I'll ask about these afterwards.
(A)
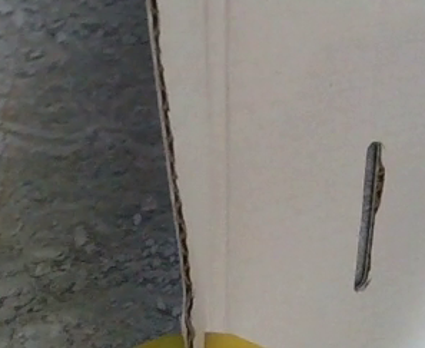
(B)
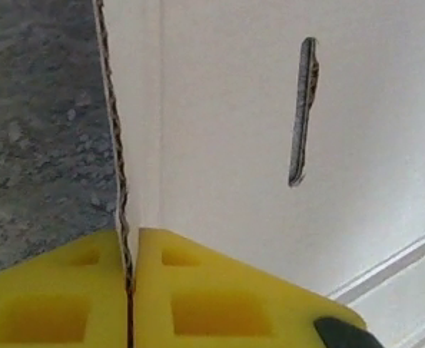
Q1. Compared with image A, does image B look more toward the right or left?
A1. right

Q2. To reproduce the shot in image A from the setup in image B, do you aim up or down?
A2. up

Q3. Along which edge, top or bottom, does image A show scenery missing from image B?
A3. top

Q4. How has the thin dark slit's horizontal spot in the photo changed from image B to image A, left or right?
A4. right

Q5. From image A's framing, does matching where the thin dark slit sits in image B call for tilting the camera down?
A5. yes

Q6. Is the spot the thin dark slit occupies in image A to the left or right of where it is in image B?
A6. right

